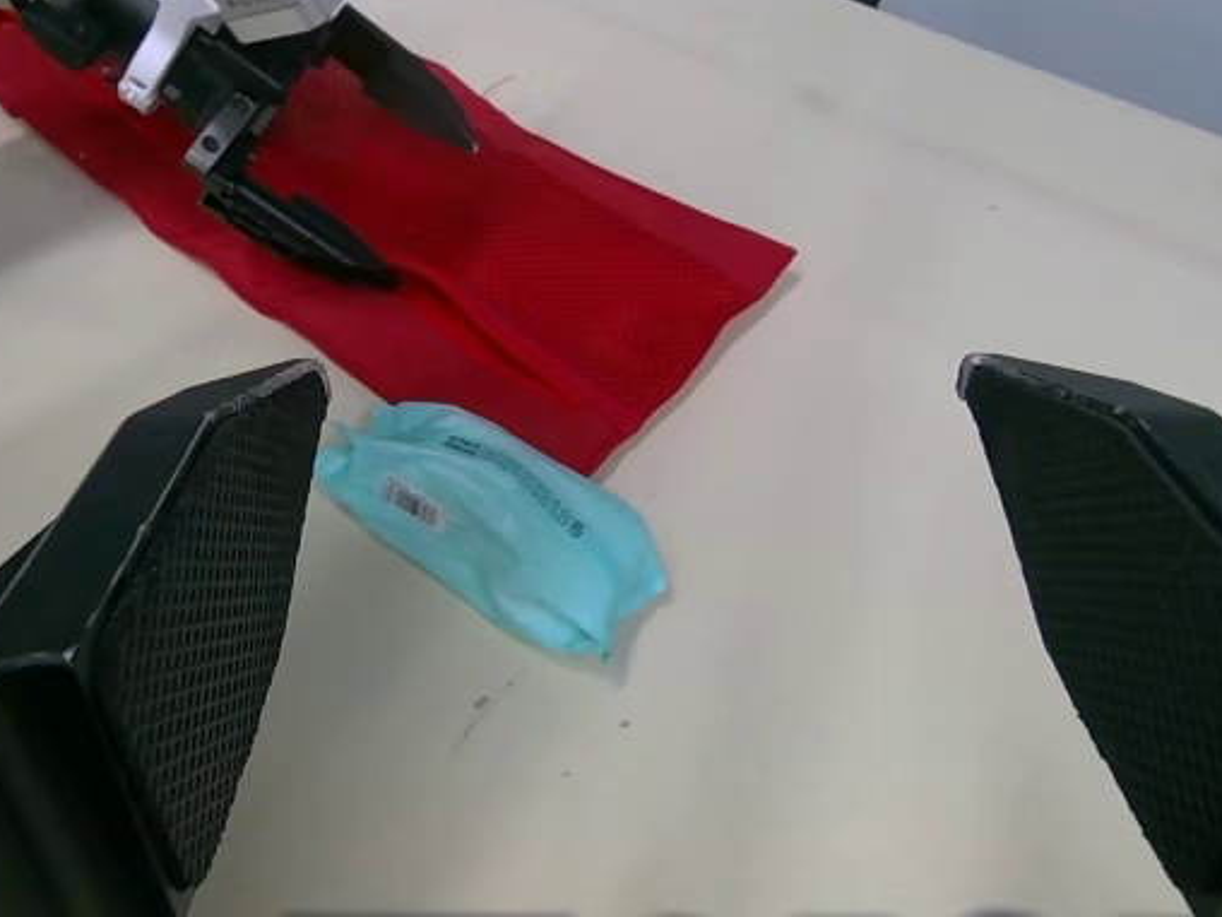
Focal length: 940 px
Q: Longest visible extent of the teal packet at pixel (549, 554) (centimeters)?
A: It's 10 cm long.
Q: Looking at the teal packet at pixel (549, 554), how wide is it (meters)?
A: Around 0.05 m across.
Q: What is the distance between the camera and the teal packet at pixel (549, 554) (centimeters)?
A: I'd estimate 26 cm.
